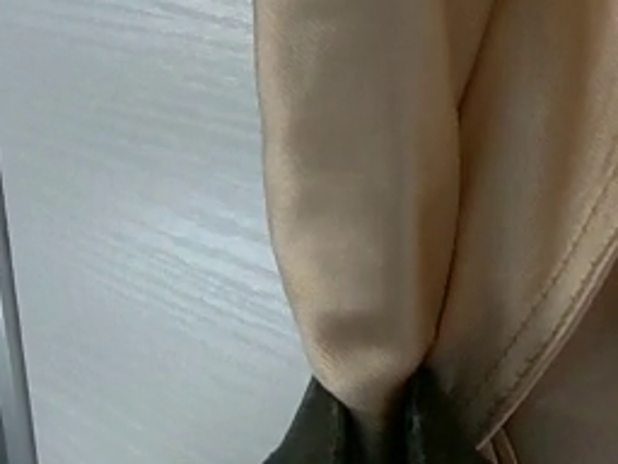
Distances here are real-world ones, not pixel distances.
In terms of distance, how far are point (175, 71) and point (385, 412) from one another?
0.080m

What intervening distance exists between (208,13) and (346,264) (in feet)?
0.196

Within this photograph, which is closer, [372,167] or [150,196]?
[372,167]

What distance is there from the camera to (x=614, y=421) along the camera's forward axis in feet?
0.402

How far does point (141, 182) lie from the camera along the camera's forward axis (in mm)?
192

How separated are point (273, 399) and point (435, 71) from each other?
83mm

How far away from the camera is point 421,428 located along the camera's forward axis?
11.8cm

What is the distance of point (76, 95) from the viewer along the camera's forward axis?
0.200m

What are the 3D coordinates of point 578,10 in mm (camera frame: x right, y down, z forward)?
(33, -27, 115)

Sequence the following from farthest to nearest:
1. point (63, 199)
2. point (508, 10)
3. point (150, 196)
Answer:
point (63, 199)
point (150, 196)
point (508, 10)

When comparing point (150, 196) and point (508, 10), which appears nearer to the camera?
point (508, 10)

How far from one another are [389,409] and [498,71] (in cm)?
4.7

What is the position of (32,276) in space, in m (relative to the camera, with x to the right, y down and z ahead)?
(-0.066, 0.011, 0.235)

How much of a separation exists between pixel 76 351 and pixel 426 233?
13.0 cm

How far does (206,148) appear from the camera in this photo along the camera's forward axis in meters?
0.174

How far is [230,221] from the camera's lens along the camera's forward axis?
176mm

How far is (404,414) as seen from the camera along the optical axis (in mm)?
128

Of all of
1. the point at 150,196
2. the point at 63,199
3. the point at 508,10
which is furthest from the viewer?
the point at 63,199

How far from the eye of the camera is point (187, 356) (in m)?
0.198

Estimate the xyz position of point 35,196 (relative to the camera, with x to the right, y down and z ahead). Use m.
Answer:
(-0.062, -0.008, 0.223)

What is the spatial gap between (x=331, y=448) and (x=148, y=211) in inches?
3.63

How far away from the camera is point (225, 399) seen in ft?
0.630
